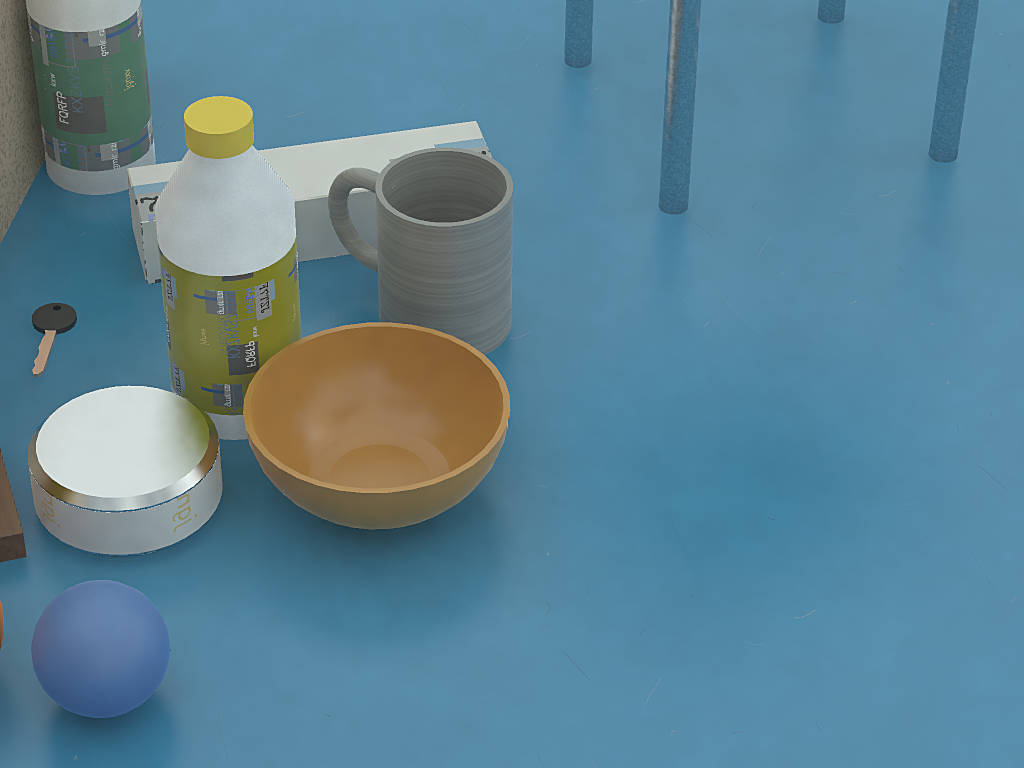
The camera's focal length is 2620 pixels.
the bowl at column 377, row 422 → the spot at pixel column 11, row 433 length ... 0.17 meters
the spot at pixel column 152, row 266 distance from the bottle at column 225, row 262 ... 0.16 meters
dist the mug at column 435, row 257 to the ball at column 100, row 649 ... 0.28 meters
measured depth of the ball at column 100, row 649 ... 1.05 meters
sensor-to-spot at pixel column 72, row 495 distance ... 1.15 meters
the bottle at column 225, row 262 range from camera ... 1.16 meters
